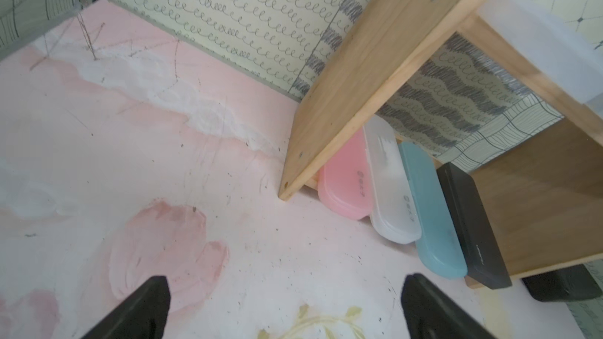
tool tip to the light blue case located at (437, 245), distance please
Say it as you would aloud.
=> Thirty-two centimetres.
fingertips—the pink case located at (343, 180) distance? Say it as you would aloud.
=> Twenty-three centimetres.
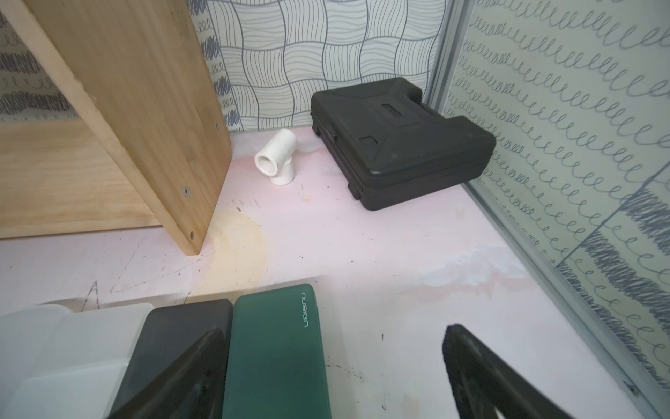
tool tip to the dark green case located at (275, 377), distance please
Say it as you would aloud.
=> Ten centimetres.
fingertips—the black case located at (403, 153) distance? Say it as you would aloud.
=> Twenty-three centimetres.
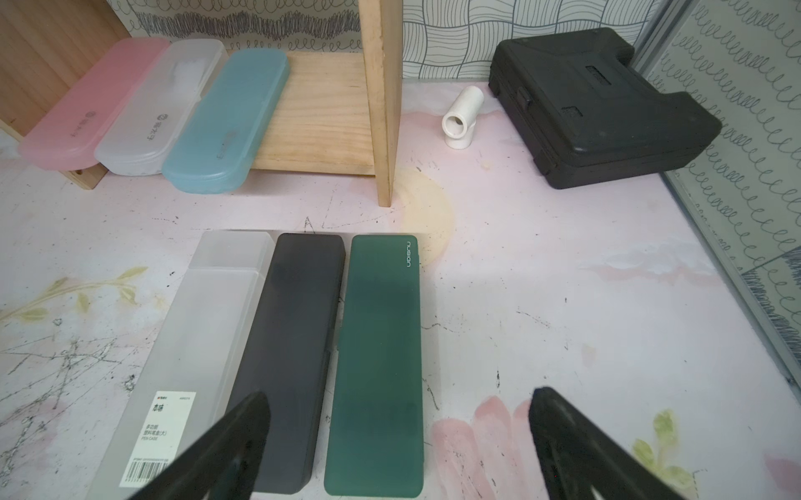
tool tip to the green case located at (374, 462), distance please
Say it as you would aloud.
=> Fourteen centimetres.
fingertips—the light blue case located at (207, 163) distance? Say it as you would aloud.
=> Twenty-seven centimetres.
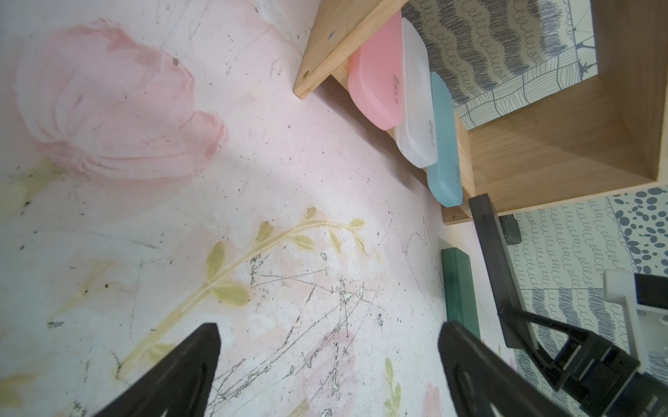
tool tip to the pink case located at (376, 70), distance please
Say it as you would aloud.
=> Twenty-four centimetres.
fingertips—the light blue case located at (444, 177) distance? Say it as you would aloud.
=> Twenty-seven centimetres.
